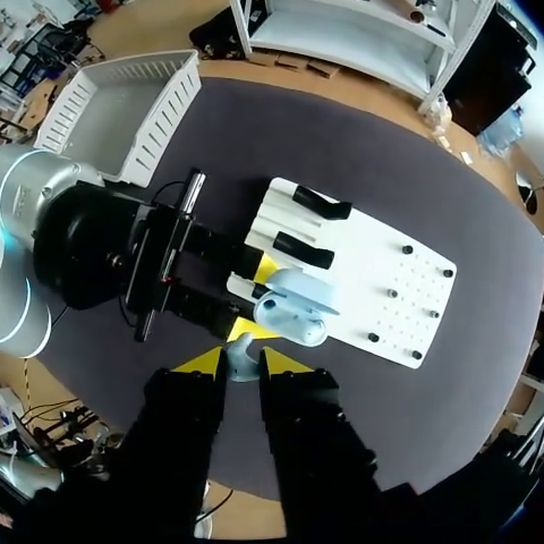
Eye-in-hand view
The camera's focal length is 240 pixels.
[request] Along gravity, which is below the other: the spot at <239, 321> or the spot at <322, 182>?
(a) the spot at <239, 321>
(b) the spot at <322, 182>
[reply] b
